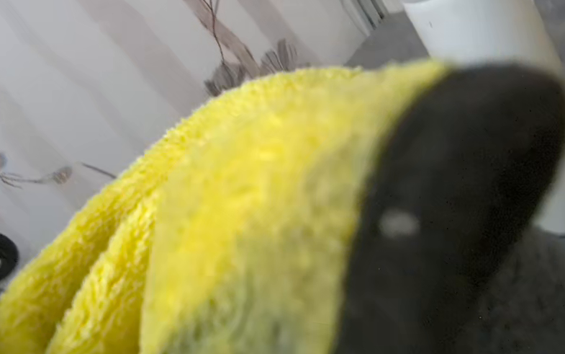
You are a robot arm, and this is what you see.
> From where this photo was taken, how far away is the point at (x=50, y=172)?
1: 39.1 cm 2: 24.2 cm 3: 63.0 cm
3
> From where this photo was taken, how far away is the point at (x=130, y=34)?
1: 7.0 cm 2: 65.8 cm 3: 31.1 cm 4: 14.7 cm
2
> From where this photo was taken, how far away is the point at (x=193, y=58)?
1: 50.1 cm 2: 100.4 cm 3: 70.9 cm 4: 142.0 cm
3
